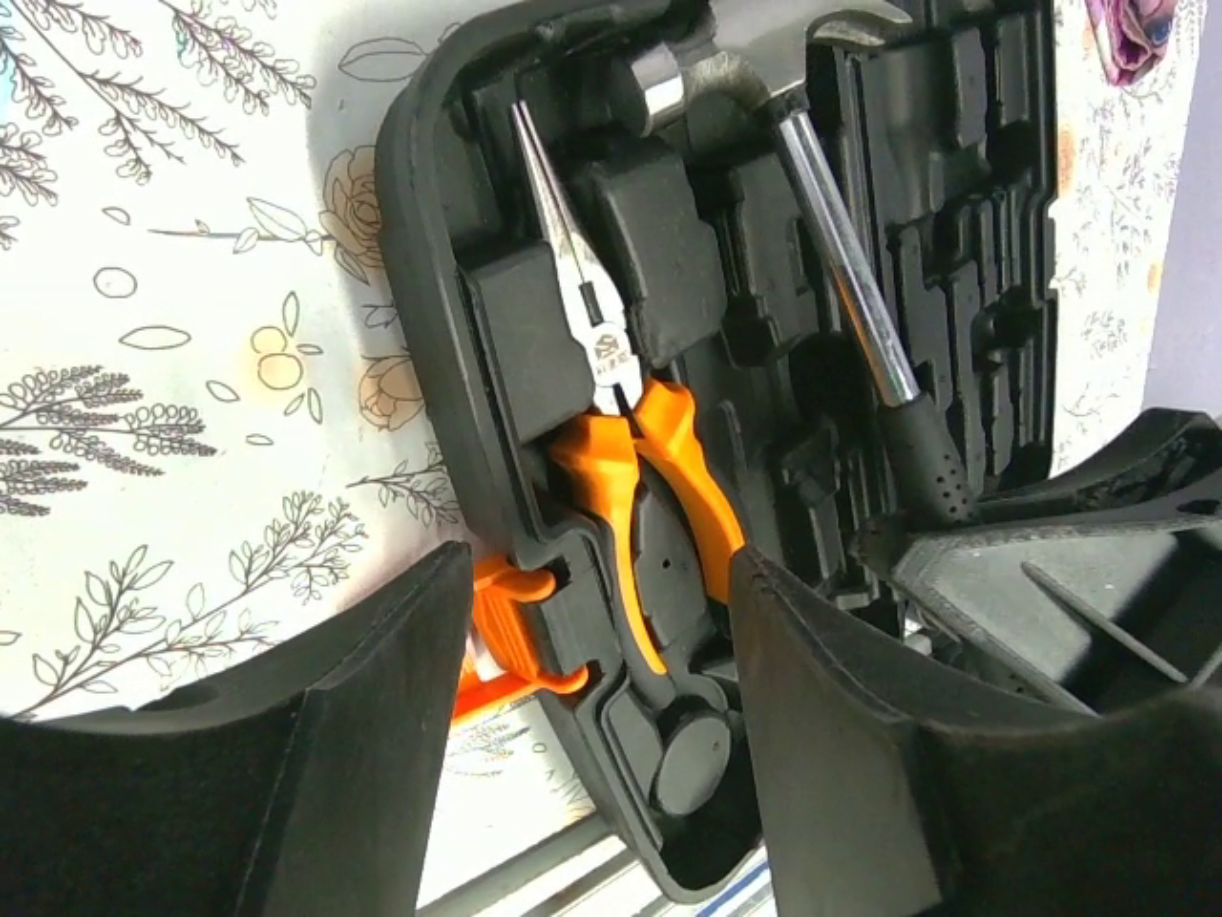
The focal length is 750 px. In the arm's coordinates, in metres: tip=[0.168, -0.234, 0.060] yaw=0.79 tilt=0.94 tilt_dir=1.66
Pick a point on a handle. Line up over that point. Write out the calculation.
Handle: at (596, 449)
Where the gripper would land: (526, 533)
Gap right in the picture ≈ 0.021 m
Gap up in the picture ≈ 0.017 m
Picture right, in the arm's axes = (cos(yaw), sin(yaw)) = (cos(0.79), sin(0.79)) = (0.704, 0.710)
Picture up, in the arm's axes = (-sin(yaw), cos(yaw)) = (-0.710, 0.704)
Move = gap right * picture right + gap up * picture up = 0.021 * (0.704, 0.710) + 0.017 * (-0.710, 0.704) = (0.003, 0.027) m
Target = tip + move = (0.168, -0.234) + (0.003, 0.027) = (0.171, -0.207) m
Length of the move = sqrt(0.003^2 + 0.027^2) = 0.027 m
Lined up before moving (within 0.02 m)? 0.027 >= 0.02, so no
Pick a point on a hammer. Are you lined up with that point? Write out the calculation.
Hammer: at (749, 71)
Where the gripper would land: (526, 533)
Gap right in the picture ≈ 0.063 m
Gap up in the picture ≈ 0.107 m
Picture right, in the arm's axes = (cos(yaw), sin(yaw)) = (cos(0.79), sin(0.79)) = (0.704, 0.710)
Picture up, in the arm's axes = (-sin(yaw), cos(yaw)) = (-0.710, 0.704)
Move = gap right * picture right + gap up * picture up = 0.063 * (0.704, 0.710) + 0.107 * (-0.710, 0.704) = (-0.032, 0.120) m
Target = tip + move = (0.168, -0.234) + (-0.032, 0.120) = (0.136, -0.114) m
Length of the move = sqrt((-0.032)^2 + 0.120^2) = 0.124 m
Lined up (within 0.02 m)? 0.124 >= 0.02, so no
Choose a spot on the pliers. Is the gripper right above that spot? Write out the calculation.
Pliers: at (638, 419)
Where the gripper would land: (526, 533)
Gap right in the picture ≈ 0.037 m
Gap up in the picture ≈ 0.022 m
Picture right, in the arm's axes = (cos(yaw), sin(yaw)) = (cos(0.79), sin(0.79)) = (0.704, 0.710)
Picture up, in the arm's axes = (-sin(yaw), cos(yaw)) = (-0.710, 0.704)
Move = gap right * picture right + gap up * picture up = 0.037 * (0.704, 0.710) + 0.022 * (-0.710, 0.704) = (0.010, 0.042) m
Target = tip + move = (0.168, -0.234) + (0.010, 0.042) = (0.178, -0.192) m
Length of the move = sqrt(0.010^2 + 0.042^2) = 0.043 m
Lined up (within 0.02 m)? 0.043 >= 0.02, so no
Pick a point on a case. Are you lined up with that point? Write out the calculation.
Case: at (936, 125)
Where the gripper would land: (526, 533)
Gap right in the picture ≈ 0.148 m
Gap up in the picture ≈ 0.107 m
Picture right, in the arm's axes = (cos(yaw), sin(yaw)) = (cos(0.79), sin(0.79)) = (0.704, 0.710)
Picture up, in the arm's axes = (-sin(yaw), cos(yaw)) = (-0.710, 0.704)
Move = gap right * picture right + gap up * picture up = 0.148 * (0.704, 0.710) + 0.107 * (-0.710, 0.704) = (0.028, 0.180) m
Target = tip + move = (0.168, -0.234) + (0.028, 0.180) = (0.196, -0.054) m
Length of the move = sqrt(0.028^2 + 0.180^2) = 0.182 m
Lined up (within 0.02 m)? 0.182 >= 0.02, so no
